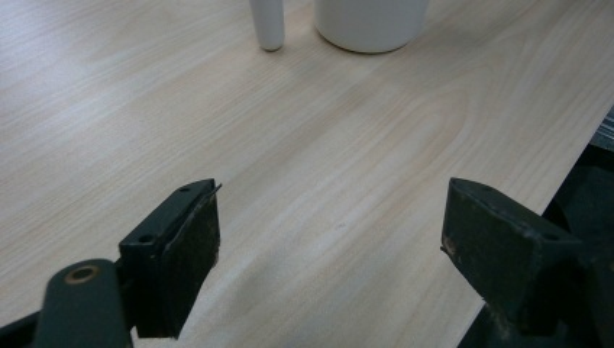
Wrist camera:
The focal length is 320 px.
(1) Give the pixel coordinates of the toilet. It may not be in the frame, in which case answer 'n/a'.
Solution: n/a
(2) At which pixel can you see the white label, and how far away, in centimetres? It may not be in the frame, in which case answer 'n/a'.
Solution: n/a
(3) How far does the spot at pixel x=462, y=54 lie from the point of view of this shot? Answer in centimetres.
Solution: About 19.4 centimeters from the camera.
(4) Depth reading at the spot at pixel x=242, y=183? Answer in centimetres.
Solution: Its depth is about 14.5 centimeters.
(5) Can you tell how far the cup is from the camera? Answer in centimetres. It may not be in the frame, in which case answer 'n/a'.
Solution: It's about 17.4 centimeters away.
